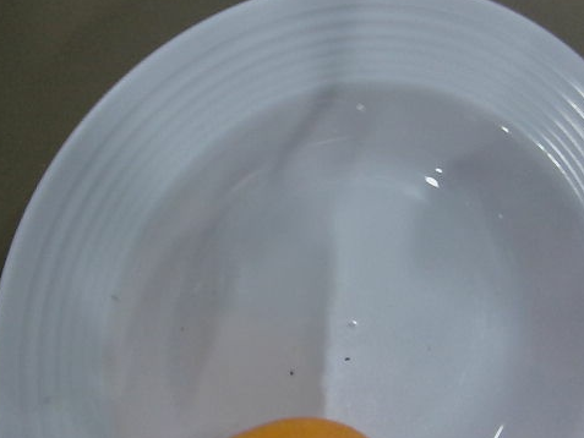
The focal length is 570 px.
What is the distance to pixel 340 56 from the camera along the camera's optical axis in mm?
173

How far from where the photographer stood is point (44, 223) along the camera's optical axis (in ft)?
0.525

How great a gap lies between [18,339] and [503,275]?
0.165 metres

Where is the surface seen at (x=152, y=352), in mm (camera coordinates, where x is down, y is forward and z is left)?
(43, 181, 45)

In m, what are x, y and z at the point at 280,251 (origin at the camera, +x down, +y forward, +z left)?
(0.011, 0.197, 0.004)

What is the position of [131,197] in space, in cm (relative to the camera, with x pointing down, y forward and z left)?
(-0.6, 16.6, 4.8)

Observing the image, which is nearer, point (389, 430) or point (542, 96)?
point (542, 96)

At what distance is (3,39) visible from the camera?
0.186 m

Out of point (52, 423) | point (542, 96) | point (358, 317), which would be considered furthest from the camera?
point (358, 317)

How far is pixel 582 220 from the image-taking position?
19.6 centimetres

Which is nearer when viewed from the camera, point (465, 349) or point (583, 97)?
point (583, 97)

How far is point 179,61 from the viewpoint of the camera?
0.165 metres

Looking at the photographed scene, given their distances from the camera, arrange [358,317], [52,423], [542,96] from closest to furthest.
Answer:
[52,423], [542,96], [358,317]

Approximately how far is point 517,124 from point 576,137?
2.0cm

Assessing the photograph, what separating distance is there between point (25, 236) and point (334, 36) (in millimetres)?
109

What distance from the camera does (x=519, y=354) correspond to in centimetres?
21.5

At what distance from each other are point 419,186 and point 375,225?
0.021m

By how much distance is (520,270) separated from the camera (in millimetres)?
211

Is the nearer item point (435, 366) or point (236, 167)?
point (236, 167)

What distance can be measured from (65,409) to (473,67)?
16.1 centimetres

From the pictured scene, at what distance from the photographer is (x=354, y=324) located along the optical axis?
20.5 cm

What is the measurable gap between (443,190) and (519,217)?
27 millimetres

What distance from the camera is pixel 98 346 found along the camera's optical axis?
0.169 m
